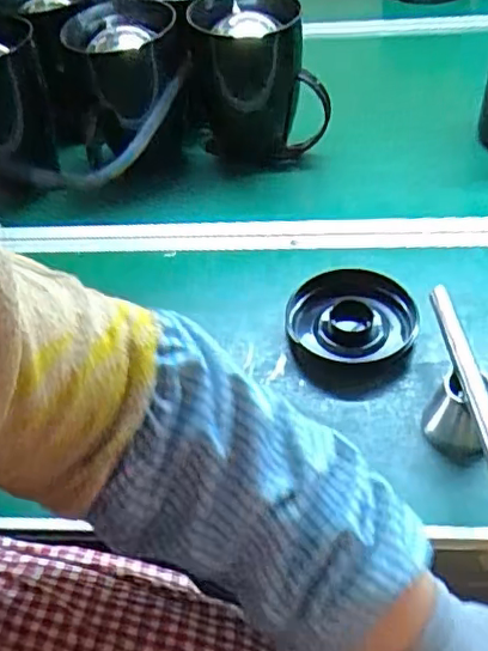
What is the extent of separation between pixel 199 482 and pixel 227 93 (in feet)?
2.020

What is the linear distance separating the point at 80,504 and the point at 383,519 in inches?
6.29

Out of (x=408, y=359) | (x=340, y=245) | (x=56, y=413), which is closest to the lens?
(x=56, y=413)

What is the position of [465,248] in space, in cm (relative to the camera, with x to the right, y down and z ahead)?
(24.2, -8.4, 72.4)

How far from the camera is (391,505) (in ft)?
1.212

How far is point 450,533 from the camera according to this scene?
50.9 centimetres

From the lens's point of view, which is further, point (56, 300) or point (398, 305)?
point (398, 305)

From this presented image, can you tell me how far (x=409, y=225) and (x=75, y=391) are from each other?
0.536 metres

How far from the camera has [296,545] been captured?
35.1 cm

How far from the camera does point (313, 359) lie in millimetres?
609

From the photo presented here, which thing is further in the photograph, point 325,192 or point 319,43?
point 319,43

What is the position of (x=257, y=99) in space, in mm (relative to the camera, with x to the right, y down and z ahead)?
(17, -283, 829)

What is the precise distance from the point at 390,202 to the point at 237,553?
622mm

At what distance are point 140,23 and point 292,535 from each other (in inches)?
25.56

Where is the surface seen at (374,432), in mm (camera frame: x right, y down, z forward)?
(113, 92, 575)

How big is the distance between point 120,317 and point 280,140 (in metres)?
0.609

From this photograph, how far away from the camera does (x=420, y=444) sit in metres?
0.564

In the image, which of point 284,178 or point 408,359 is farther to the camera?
point 284,178

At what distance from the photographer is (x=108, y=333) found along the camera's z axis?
1.086 feet

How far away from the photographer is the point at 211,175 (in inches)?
36.07

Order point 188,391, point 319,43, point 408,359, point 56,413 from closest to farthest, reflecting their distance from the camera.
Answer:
point 56,413, point 188,391, point 408,359, point 319,43

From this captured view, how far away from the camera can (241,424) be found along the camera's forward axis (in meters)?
0.355

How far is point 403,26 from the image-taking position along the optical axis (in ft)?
3.591
